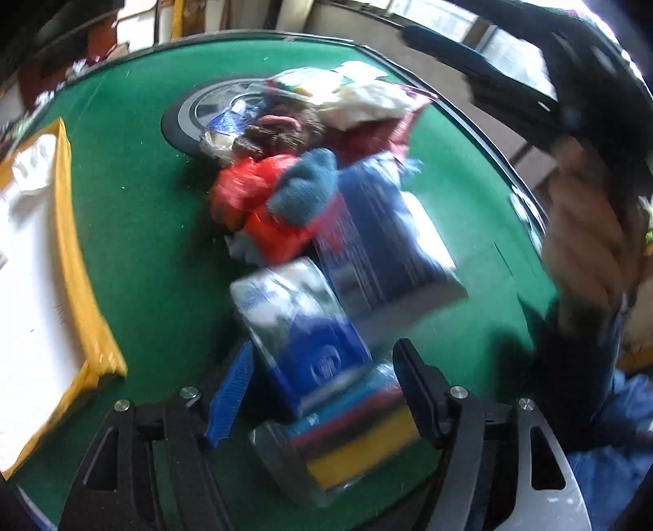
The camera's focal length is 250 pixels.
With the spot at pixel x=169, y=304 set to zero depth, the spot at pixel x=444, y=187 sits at 14.6 centimeters.
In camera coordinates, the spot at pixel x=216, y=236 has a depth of 18.7 centimeters.
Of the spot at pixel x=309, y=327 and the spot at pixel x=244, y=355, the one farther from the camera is the spot at pixel x=309, y=327.
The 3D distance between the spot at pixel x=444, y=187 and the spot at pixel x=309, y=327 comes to 28.2 centimeters.
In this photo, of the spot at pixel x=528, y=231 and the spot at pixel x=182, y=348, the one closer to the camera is the spot at pixel x=182, y=348.
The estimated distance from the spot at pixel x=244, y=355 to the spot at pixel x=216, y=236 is 11.9 centimeters.
